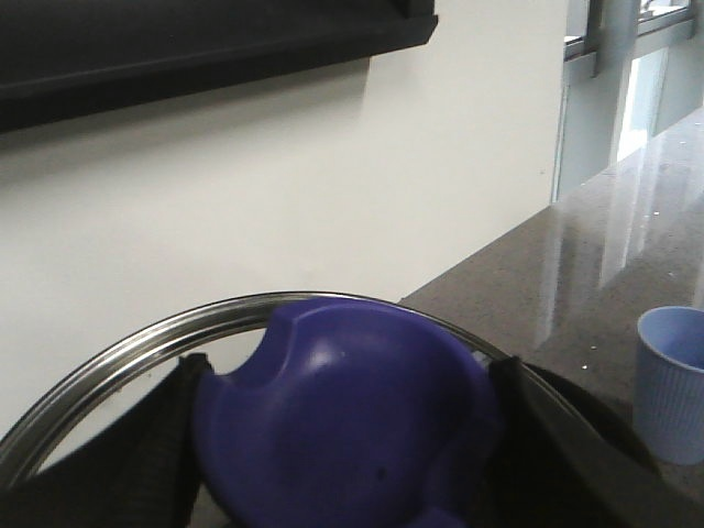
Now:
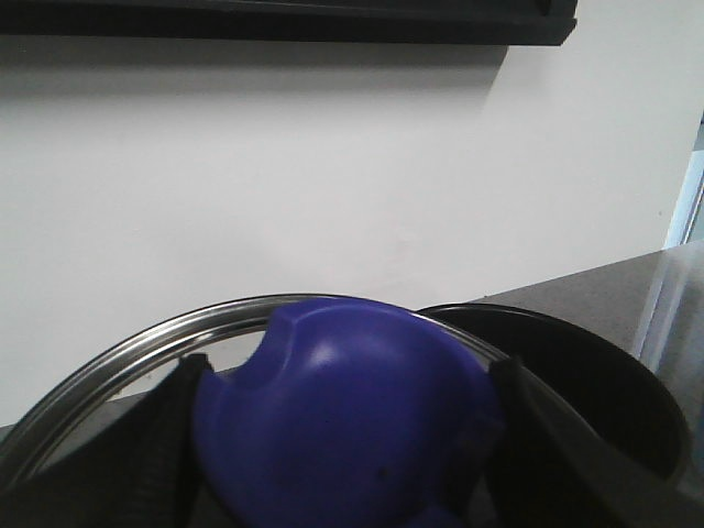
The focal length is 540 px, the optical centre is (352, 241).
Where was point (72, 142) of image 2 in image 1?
out of view
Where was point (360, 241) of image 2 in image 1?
[262, 290]
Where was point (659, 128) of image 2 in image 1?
[528, 94]
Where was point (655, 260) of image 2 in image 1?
[546, 218]
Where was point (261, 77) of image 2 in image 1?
[99, 148]
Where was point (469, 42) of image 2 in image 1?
[334, 62]
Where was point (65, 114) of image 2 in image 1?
out of view
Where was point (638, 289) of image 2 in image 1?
[539, 254]
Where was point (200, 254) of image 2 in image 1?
[76, 366]
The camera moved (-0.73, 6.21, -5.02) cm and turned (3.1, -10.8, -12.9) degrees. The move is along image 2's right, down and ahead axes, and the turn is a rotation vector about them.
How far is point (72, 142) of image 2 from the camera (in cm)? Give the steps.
In image 1: out of view, so can't triangulate
Estimated depth: about 38.8 cm
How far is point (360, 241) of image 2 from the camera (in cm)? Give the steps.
In image 1: (262, 290)
Lens distortion: small
With the camera's turn undone = (262, 290) rotated by (-3.1, 10.8, 12.9) degrees = (352, 309)
Parallax in y = 309 - 241 = 68 px
Pixels from centre = 309 - 241 = 68 px
Depth = (focal length * move down - pixels from centre * move ahead) / parallax = (540 * 6.21 - 68 * (-5.02)) / 68 = (3353.4 - (-341.36)) / 68 = 3694.76 / 68 = 54.3 cm
